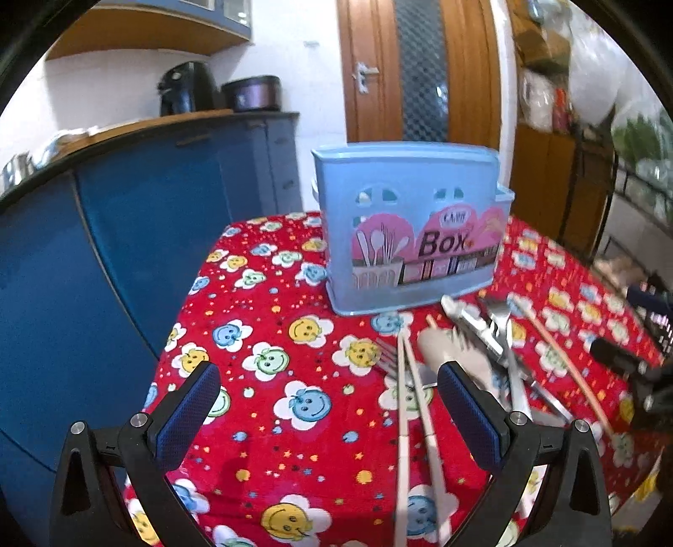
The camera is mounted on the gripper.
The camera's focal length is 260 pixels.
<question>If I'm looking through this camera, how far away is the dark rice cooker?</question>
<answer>92.7 centimetres</answer>
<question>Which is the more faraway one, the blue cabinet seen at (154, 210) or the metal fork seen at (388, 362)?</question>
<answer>the blue cabinet</answer>
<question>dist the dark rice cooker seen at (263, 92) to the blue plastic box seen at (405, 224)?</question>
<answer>119.1 centimetres</answer>
